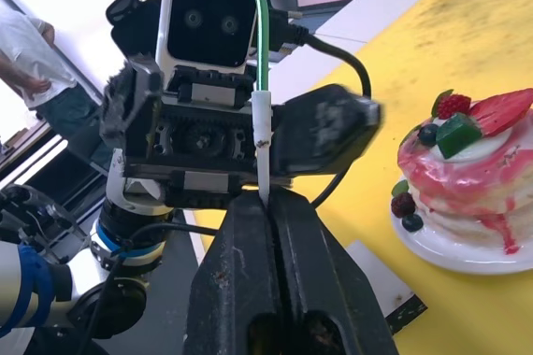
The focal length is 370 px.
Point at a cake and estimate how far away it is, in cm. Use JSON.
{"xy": [465, 163], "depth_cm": 21.2}
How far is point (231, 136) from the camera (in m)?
0.16
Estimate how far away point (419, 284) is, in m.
0.25
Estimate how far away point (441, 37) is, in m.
0.44
